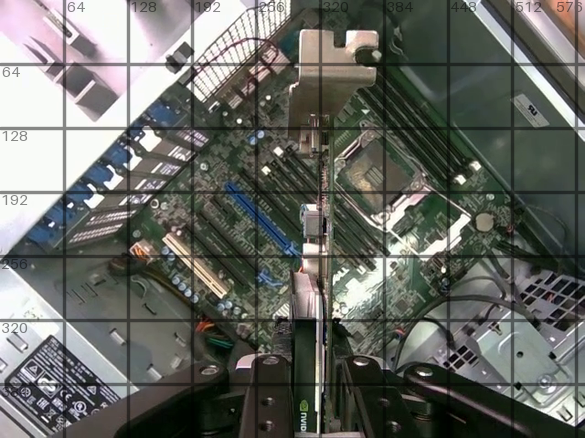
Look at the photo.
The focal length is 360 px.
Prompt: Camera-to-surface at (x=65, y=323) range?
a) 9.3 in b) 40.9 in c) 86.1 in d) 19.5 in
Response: a

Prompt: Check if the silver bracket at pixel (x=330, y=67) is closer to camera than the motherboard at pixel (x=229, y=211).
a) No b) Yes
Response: b

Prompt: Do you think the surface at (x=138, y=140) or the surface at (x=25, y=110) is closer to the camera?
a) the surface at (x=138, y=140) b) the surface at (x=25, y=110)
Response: a

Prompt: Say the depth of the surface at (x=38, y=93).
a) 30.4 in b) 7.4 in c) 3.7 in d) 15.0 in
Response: d

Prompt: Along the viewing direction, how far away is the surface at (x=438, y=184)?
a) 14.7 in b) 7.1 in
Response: a

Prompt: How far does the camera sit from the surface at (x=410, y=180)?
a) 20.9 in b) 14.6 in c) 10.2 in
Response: b

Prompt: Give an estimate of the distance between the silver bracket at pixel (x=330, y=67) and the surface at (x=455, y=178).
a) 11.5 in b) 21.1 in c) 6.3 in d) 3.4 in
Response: a

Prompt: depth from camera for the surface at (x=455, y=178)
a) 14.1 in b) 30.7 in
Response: a

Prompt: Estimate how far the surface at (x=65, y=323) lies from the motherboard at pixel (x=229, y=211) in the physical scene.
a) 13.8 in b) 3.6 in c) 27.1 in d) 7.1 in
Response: d

